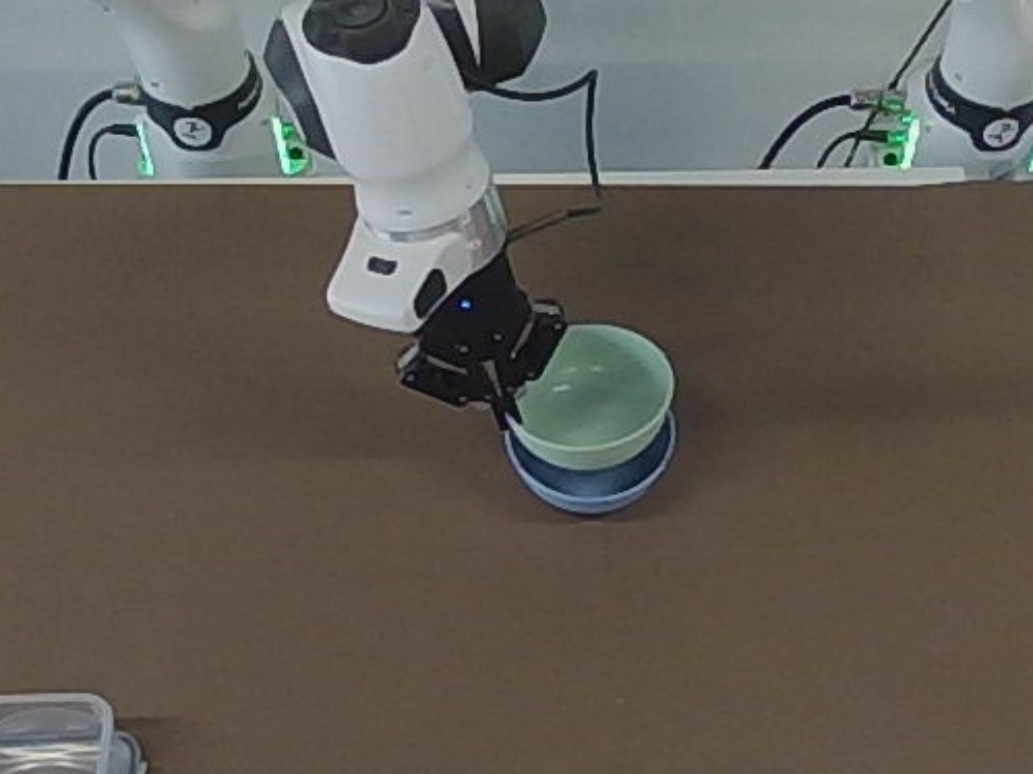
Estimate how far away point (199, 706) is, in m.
0.92
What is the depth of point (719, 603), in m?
0.98
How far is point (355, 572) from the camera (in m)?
0.99
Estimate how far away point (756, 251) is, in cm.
120.2
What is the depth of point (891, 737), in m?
0.92
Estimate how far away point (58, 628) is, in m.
0.96
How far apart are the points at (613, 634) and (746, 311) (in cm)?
34.8
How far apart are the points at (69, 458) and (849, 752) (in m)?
0.66
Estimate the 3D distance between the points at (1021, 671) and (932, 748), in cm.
9.8
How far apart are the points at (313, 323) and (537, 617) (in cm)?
35.9
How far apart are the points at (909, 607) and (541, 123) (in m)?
1.24
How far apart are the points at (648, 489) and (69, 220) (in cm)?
62.4
